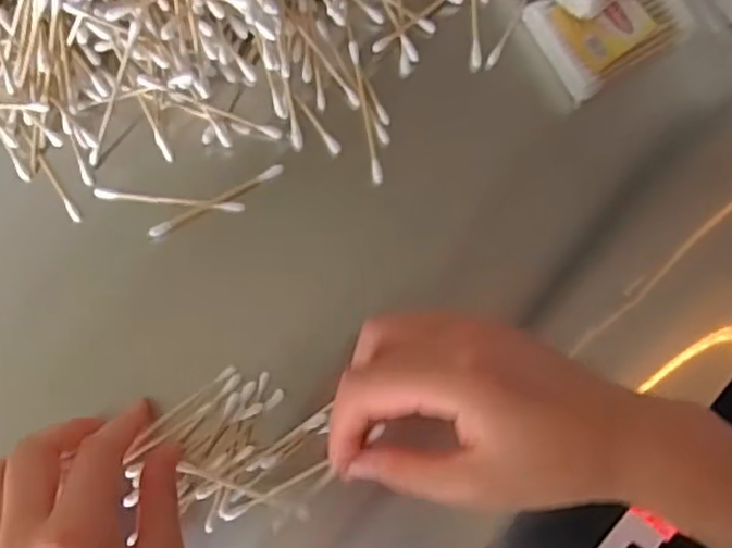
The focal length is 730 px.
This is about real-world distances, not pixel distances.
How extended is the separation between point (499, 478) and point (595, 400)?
0.05 meters

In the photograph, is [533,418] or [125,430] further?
[125,430]

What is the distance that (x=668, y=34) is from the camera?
397 mm

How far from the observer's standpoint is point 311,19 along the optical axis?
0.38m

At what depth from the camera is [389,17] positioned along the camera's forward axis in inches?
15.28

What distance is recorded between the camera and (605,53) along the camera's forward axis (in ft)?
1.28

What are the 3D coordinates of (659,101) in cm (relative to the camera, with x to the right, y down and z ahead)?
(20.9, -11.9, 53.5)

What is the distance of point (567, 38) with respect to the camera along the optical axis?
38.8cm

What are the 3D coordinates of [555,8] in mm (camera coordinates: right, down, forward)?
(97, -134, 392)

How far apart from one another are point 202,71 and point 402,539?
296 millimetres

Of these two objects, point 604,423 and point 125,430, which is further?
point 125,430

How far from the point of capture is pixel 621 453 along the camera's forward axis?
0.27 metres

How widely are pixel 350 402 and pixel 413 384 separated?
27 mm

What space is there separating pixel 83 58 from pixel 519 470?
27.4 centimetres

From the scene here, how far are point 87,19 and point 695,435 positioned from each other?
31.8cm

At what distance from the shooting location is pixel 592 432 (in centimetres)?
26.7

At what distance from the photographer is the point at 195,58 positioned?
35.8 cm

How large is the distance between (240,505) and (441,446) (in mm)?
118

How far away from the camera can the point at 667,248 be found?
583 millimetres

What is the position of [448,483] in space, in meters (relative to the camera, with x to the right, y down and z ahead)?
(0.032, 0.082, 0.276)
